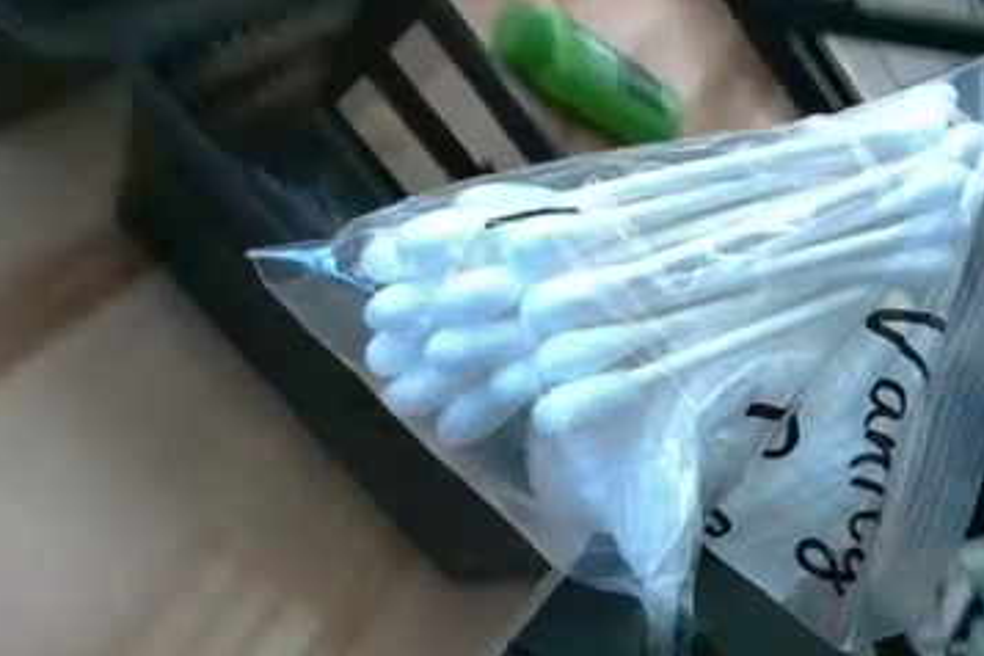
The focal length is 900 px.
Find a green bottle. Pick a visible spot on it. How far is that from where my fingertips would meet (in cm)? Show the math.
Where the fingertips would meet: pixel (641, 594), depth ≈ 11.0 cm
Green bottle: pixel (571, 67), depth ≈ 36.4 cm
Ahead = object depth - fingertip depth = 36.4 - 11.0 = 25.4 cm
Right of the fingertips ≈ -0.4 cm
Down from the fingertips ≈ -17.0 cm
Distance = √(ahead² + right² + down²) = √(25.4² + (-0.4)² + (-17.0)²) = 30.6 cm
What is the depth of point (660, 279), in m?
0.099
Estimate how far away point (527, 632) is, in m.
0.078
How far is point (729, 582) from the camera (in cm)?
8.9
